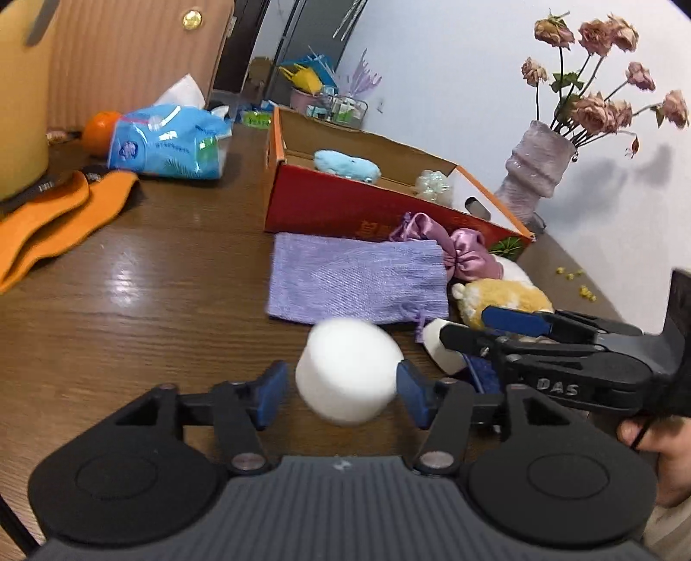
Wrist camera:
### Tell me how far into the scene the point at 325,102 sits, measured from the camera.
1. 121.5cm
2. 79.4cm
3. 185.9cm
3

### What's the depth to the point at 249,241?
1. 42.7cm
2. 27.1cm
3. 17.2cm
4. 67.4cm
2

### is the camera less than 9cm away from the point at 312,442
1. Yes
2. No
2

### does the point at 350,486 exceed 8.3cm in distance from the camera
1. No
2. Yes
1

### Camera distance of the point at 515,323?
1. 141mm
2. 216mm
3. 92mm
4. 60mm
2

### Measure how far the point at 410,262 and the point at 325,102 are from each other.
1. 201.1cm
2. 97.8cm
1

